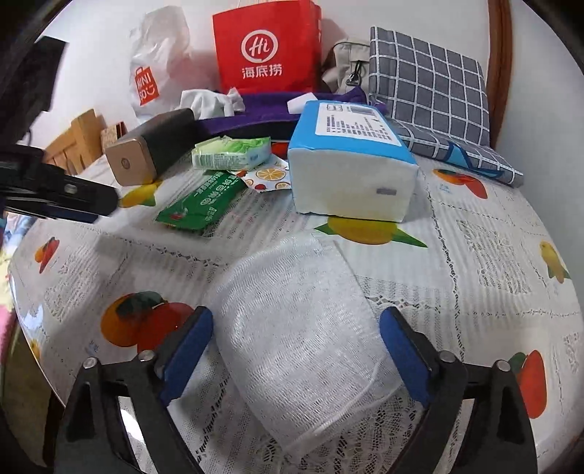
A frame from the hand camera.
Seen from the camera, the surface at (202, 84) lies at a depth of 16.0 inches.
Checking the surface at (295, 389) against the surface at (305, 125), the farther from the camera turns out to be the surface at (305, 125).
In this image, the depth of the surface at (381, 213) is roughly 6.4 inches.
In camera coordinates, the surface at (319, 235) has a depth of 6.2 inches.
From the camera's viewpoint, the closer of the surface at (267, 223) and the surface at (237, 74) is the surface at (267, 223).
